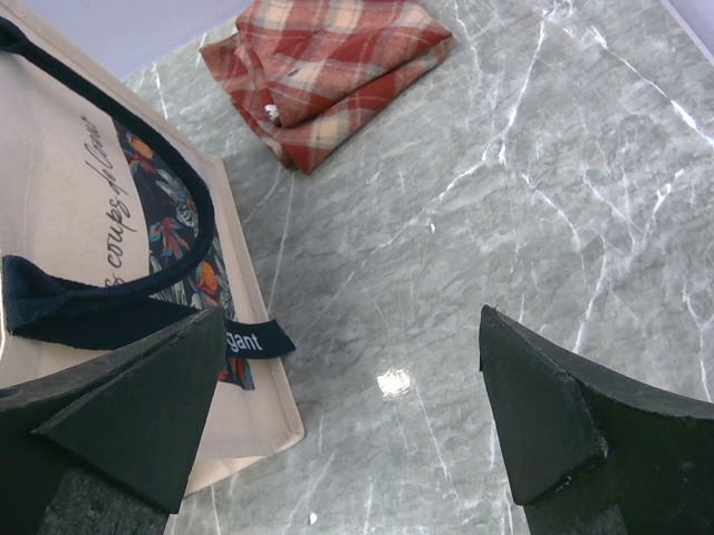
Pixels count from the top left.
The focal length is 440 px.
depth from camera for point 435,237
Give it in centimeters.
I'd estimate 39.5 cm.
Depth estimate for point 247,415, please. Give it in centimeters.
34.6 cm or so.
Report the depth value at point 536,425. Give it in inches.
Point 536,425 sits about 3.9 in away.
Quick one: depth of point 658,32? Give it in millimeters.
386 mm.
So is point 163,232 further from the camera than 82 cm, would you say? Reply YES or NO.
NO
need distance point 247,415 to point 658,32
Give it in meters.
It's about 0.483 m.
